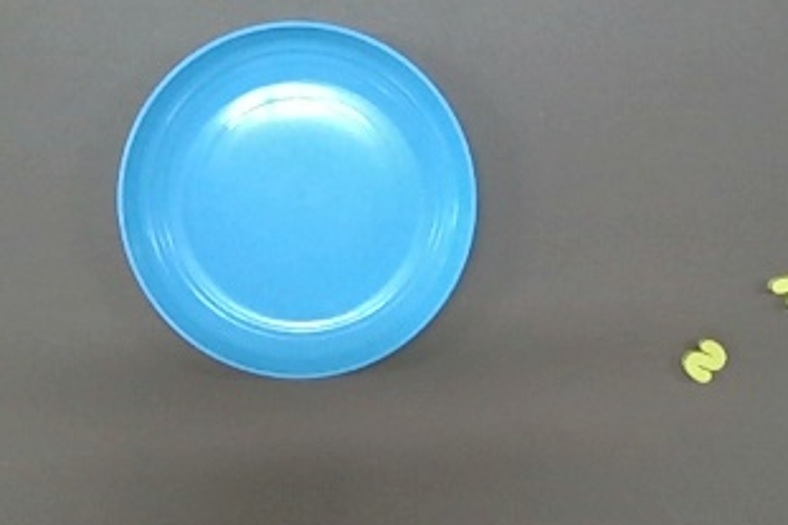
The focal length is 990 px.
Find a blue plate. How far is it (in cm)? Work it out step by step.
Position in the image: (297, 173)
Edge pixels: (120, 199), (475, 199)
Span in pixels = 475 − 120 = 355 px
Actual span ≈ 19.6 cm
Depth = focal length × actual span ÷ span in pixels = 990 × 19.6 ÷ 355 = 54.7 cm
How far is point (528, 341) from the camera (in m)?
0.577
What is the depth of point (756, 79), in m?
0.562
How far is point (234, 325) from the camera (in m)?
0.560
